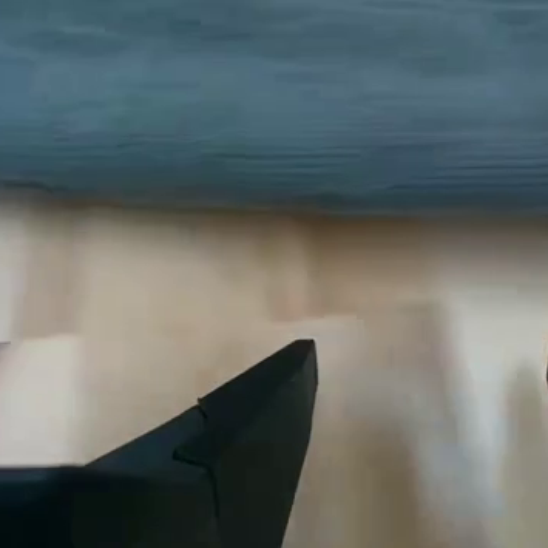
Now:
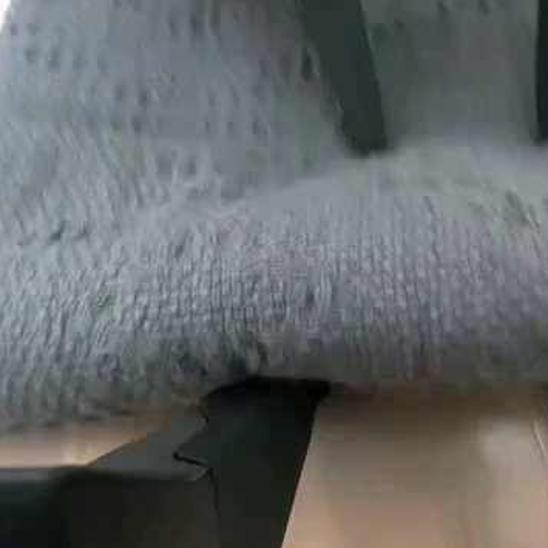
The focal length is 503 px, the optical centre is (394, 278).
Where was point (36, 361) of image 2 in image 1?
out of view
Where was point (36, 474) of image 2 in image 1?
on the gripper
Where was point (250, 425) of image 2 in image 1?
on the gripper
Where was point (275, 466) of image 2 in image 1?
on the gripper
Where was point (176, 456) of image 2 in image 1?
on the gripper
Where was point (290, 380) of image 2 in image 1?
on the gripper
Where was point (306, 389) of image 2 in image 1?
on the gripper
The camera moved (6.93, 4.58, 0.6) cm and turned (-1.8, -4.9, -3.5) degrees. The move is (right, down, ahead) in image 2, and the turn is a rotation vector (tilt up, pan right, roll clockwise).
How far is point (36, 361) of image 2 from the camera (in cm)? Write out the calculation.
Match in image 1: out of view, so can't triangulate
Depth ≈ 9.1 cm
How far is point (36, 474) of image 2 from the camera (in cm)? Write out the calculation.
Match in image 1: it moves with the camera, so can't triangulate
Depth ≈ 3.5 cm
